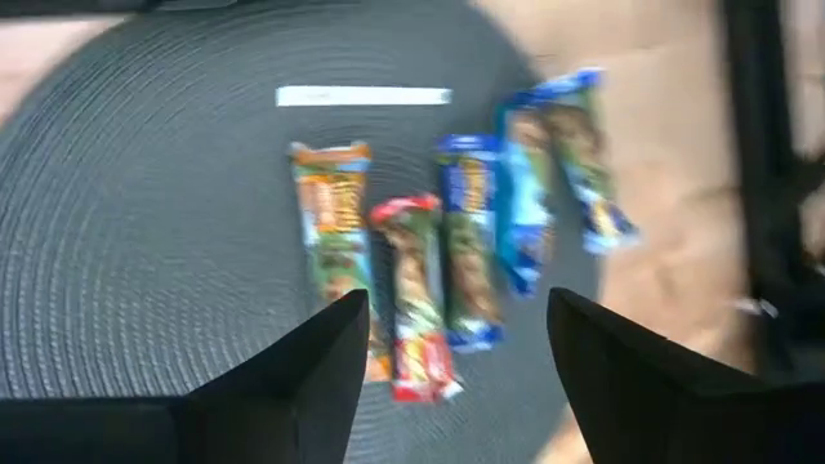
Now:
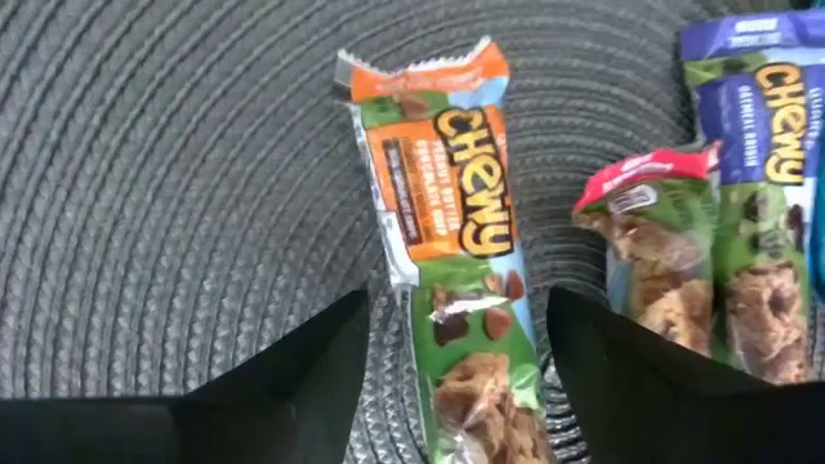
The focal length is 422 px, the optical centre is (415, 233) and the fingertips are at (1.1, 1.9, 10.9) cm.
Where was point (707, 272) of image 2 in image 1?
[429, 249]
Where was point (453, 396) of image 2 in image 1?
[330, 292]
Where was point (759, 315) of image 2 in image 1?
[461, 271]
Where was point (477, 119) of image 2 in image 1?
[350, 176]
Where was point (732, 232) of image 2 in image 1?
[450, 234]
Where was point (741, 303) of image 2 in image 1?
[454, 265]
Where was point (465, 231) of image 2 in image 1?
[337, 221]
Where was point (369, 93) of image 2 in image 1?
[305, 161]
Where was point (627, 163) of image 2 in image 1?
[398, 200]
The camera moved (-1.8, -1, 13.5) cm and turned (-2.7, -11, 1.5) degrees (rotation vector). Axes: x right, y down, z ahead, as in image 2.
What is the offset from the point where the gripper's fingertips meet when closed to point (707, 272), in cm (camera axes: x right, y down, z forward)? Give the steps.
Match in image 1: (429, 249)
Lens distortion: small
Without the rotation = (429, 249) rotated by (2.7, 11, -1.5) degrees = (512, 228)
Shift in x = 512 - 707 = -195 px
Pixels from centre = 512 - 415 = 97 px
Depth = (focal length * move right - pixels from centre * move ahead) / shift = (422 * (-1.8) - 97 * 13.5) / (-195) = (-759.6 - 1309.5) / (-195) = -2069.1 / (-195) = 10.6 cm
Right of the camera = (x - centre x) * depth / focal length = (707 - 415) * 10.6 / 422 = 7.3 cm
Down from the camera = (y - centre y) * depth / focal length = (272 - 233) * 10.6 / 422 = 1.0 cm
From the fingertips = (right, down, depth) - fingertips = (7.3, 1.0, 10.6) - (1.1, 1.9, 10.9) = (6.2, -0.9, -0.3) cm
Between the fingers? no
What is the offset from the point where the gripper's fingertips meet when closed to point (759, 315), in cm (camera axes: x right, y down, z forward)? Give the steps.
Match in image 1: (461, 271)
Lens distortion: small
Without the rotation = (461, 271) rotated by (2.7, 11, -1.5) degrees = (546, 250)
Shift in x = 546 - 759 = -213 px
Pixels from centre = 546 - 415 = 131 px
Depth = (focal length * move right - pixels from centre * move ahead) / shift = (422 * (-1.8) - 131 * 13.5) / (-213) = (-759.6 - 1768.5) / (-213) = -2528.1 / (-213) = 11.9 cm
Right of the camera: about 9.9 cm
Down from the camera: about 2.3 cm
From the fingertips = (right, down, depth) - fingertips = (9.9, 2.3, 11.9) - (1.1, 1.9, 10.9) = (8.8, 0.4, 1.0) cm
Between the fingers? no
